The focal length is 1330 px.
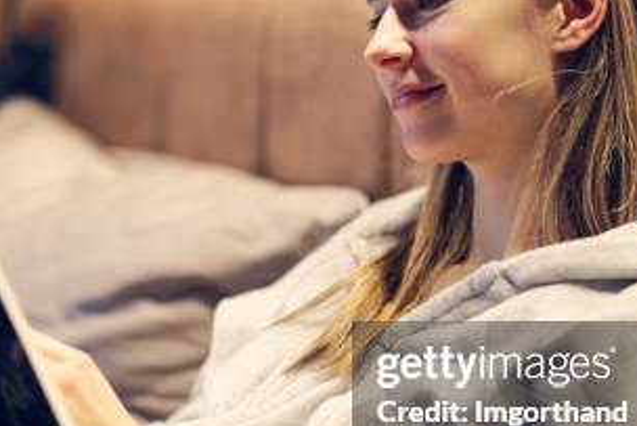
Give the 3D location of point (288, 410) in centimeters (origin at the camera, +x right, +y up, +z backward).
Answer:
(-3, -16, -111)

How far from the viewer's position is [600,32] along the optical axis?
3.79 ft

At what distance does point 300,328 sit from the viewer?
1.28 metres

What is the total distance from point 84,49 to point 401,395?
49.3 inches

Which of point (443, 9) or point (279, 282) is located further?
point (279, 282)

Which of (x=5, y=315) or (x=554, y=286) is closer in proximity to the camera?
(x=5, y=315)

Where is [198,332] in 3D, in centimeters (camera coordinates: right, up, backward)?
(-14, -14, -156)

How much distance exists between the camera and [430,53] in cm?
115

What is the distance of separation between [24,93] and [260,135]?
62 centimetres

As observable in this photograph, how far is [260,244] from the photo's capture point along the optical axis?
1.54 m

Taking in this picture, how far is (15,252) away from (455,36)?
774 mm

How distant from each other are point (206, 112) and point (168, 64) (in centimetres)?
13

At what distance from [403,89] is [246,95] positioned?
0.65 meters

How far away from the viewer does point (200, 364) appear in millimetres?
1566

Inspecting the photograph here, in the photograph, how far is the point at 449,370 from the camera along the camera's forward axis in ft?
3.35

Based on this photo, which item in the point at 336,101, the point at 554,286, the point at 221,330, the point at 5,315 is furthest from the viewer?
the point at 336,101

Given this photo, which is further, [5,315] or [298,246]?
[298,246]

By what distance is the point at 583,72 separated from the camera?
115cm

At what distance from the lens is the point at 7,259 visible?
1695 mm

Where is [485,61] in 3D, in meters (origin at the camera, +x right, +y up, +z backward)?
(0.14, 0.13, -1.14)

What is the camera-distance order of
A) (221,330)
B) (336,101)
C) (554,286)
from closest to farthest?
(554,286), (221,330), (336,101)

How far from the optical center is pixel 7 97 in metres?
2.18

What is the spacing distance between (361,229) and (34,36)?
41.5 inches
